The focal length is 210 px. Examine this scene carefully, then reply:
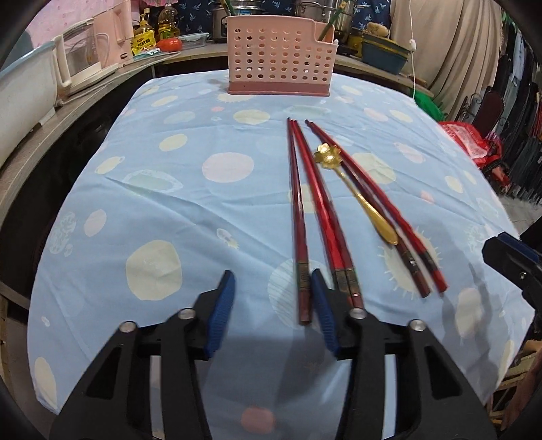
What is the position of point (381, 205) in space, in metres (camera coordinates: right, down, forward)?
(0.099, -0.013, 0.170)

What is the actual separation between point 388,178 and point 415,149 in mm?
116

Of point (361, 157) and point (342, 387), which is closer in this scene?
point (342, 387)

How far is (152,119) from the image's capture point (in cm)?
25.4

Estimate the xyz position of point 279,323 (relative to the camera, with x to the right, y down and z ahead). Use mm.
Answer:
(5, 60, 110)

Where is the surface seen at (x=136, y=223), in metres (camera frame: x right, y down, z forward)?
(-0.110, 0.003, 0.144)

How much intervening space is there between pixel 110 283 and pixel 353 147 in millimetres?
273

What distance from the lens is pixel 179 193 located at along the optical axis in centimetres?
16.5

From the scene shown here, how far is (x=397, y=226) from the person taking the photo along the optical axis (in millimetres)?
156

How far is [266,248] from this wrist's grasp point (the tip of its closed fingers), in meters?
0.018

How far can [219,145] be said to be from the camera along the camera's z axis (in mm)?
208

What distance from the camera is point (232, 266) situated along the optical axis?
130mm

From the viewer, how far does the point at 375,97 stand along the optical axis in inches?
14.29

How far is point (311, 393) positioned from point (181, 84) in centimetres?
52.0

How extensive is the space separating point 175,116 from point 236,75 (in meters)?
0.126

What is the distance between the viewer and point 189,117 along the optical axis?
0.250m

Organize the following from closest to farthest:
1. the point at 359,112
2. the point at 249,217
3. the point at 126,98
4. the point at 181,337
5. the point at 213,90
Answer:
the point at 181,337, the point at 249,217, the point at 359,112, the point at 213,90, the point at 126,98

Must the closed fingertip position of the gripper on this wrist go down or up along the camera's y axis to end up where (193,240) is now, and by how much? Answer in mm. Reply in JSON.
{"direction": "up", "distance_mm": 20}

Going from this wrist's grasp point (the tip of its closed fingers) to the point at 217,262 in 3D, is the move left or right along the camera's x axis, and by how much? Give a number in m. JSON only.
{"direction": "left", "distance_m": 0.034}

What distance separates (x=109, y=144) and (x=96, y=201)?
0.123 m

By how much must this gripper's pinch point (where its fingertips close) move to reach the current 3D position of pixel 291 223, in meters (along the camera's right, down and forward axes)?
(0.015, -0.032, 0.023)

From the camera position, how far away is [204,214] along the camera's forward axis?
15.3 centimetres

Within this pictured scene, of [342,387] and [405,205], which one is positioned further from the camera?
[405,205]

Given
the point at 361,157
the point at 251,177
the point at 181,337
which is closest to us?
the point at 181,337

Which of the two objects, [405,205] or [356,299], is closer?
[356,299]

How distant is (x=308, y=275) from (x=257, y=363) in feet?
0.207

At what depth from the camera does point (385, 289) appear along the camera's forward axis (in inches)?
4.85
